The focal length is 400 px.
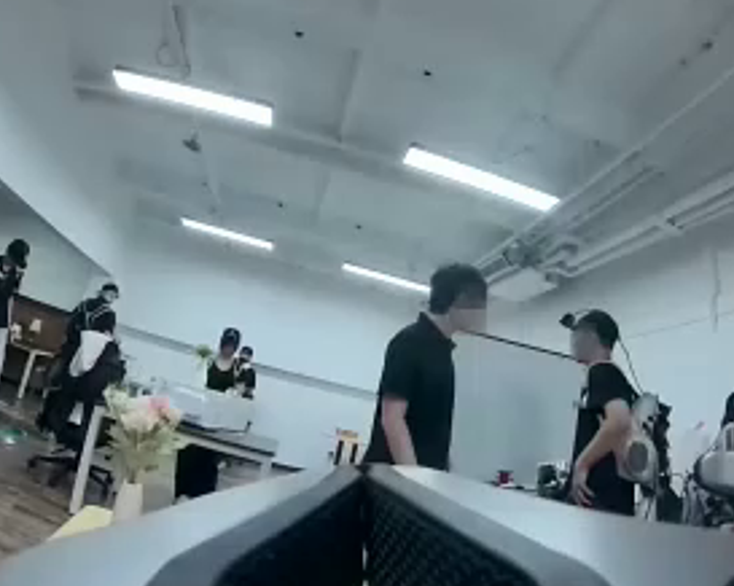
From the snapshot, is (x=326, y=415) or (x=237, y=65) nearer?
(x=237, y=65)

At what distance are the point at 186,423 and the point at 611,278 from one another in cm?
390.2

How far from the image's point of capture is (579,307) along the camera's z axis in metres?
3.999

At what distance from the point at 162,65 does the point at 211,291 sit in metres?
3.208

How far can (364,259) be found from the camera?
18.297ft

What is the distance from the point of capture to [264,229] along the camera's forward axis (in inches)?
206.96

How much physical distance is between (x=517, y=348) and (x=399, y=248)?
11.035 feet

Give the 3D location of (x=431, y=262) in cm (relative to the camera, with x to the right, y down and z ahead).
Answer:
(92.6, -44.2, 576.2)

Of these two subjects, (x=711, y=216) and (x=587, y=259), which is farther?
(x=587, y=259)

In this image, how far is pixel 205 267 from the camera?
557.6 cm

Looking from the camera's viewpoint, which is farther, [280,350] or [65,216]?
[280,350]

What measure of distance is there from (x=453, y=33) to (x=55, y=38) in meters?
3.388

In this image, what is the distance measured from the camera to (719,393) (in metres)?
2.277

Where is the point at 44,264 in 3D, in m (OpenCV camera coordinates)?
(-4.241, -0.326, 4.496)

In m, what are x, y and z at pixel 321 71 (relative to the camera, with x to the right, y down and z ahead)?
(-0.381, -1.866, 3.119)

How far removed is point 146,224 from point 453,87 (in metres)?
4.723

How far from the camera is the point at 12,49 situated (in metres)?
2.230

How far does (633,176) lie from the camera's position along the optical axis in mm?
3137

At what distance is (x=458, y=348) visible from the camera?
7.883ft

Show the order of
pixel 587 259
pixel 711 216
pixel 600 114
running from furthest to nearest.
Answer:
pixel 587 259, pixel 600 114, pixel 711 216

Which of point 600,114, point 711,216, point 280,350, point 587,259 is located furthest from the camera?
point 280,350

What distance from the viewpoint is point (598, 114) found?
116.07 inches

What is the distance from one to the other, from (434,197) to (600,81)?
2.004 m
